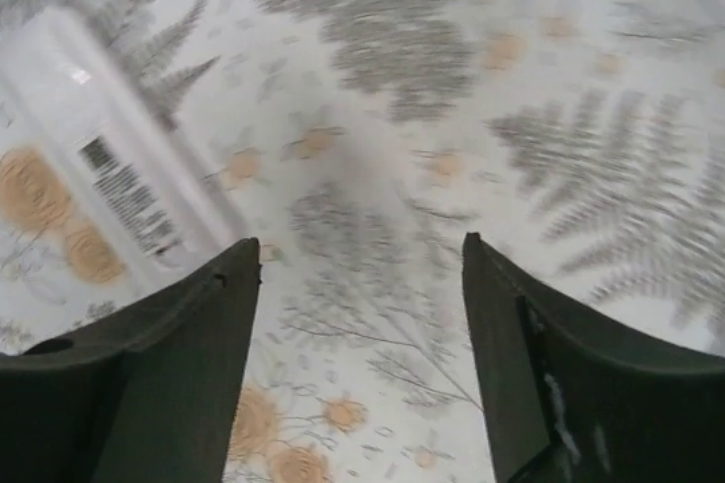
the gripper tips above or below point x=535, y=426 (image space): above
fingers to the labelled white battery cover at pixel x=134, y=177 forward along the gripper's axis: 2.5 inches
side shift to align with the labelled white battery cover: left by 3.8 inches
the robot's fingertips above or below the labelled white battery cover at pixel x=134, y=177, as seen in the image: below
